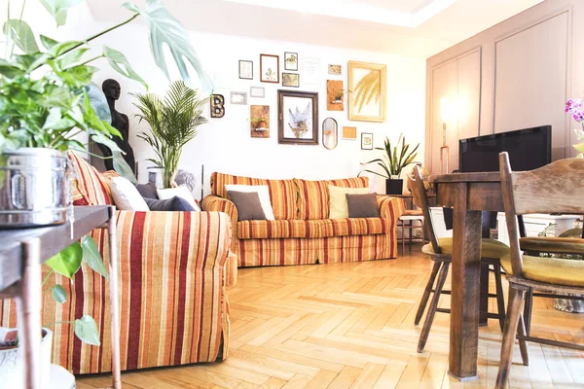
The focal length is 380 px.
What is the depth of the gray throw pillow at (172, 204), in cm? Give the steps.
Edge pixels: (146, 203), (190, 204)
Physical span ≈ 23.1 cm
Span in pixels = √((190 − 146)² + (204 − 203)²) = 44 px
Depth = focal length × physical span ÷ span in pixels = 380 × 23.1 ÷ 44 = 199.5 cm
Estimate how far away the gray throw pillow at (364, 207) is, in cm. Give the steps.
Edge pixels: (347, 205), (378, 205)
Physical span ≈ 34.5 cm
Span in pixels = 378 − 347 = 31 px
Depth = focal length × physical span ÷ span in pixels = 380 × 34.5 ÷ 31 = 422.9 cm
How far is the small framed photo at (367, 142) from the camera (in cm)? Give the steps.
Edge pixels: (366, 132), (366, 150)
Physical span ≈ 24.1 cm
Span in pixels = 150 − 132 = 18 px
Depth = focal length × physical span ÷ span in pixels = 380 × 24.1 ÷ 18 = 508.8 cm
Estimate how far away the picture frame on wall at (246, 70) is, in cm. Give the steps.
Edge pixels: (246, 60), (246, 79)
Physical span ≈ 24.5 cm
Span in pixels = 79 − 60 = 19 px
Depth = focal length × physical span ÷ span in pixels = 380 × 24.5 ÷ 19 = 490.0 cm
